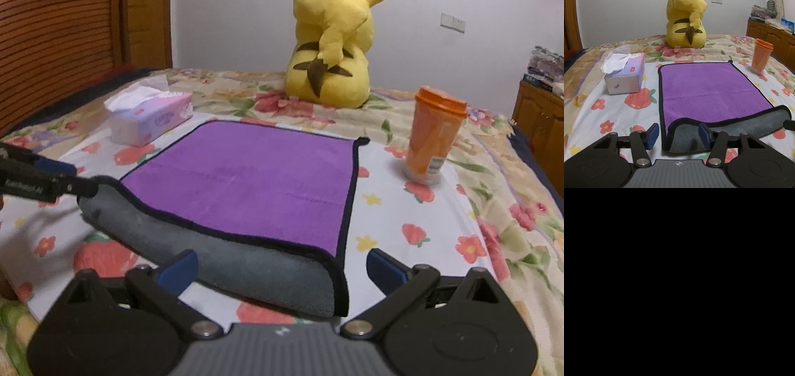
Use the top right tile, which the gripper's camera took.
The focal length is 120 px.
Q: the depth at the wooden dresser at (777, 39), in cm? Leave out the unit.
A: 103.4
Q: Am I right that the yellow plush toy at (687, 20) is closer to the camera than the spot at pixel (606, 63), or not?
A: no
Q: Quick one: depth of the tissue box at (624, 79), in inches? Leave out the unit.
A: 10.7
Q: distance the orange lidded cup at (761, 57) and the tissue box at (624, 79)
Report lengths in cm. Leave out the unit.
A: 47.1
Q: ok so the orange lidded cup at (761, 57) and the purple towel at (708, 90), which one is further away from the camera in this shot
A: orange lidded cup
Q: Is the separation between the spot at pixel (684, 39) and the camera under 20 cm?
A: no
